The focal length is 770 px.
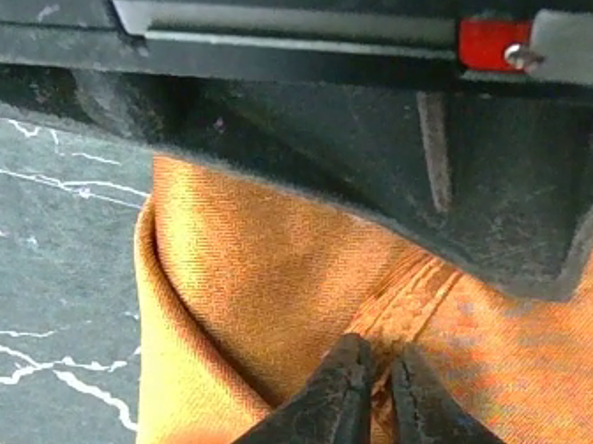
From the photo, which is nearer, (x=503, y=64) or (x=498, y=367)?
(x=503, y=64)

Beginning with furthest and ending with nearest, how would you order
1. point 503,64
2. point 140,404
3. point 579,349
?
point 140,404
point 579,349
point 503,64

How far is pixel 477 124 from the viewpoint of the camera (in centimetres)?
9.9

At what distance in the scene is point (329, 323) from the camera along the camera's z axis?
0.15m

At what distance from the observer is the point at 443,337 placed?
0.15 metres

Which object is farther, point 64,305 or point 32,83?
point 64,305

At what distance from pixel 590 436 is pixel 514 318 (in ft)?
0.10

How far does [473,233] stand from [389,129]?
25 mm

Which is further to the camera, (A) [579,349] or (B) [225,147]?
(A) [579,349]

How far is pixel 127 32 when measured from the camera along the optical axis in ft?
0.22

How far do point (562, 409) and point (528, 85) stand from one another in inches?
4.25

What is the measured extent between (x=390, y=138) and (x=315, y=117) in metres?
0.01

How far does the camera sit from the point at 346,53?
6.2cm

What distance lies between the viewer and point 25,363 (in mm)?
181

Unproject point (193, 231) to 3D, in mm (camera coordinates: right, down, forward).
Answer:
(-19, 2, 150)

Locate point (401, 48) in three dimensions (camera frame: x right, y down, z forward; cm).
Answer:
(0.8, -1.4, 6.1)

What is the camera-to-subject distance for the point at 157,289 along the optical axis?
6.19 inches

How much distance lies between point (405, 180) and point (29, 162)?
93 millimetres

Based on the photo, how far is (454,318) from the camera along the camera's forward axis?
14.5cm

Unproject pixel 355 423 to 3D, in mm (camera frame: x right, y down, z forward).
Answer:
(9, 30, 112)

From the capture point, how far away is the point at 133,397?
0.18 m

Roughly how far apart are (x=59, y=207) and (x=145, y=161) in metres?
0.02

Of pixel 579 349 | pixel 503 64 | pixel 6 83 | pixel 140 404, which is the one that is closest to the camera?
pixel 503 64
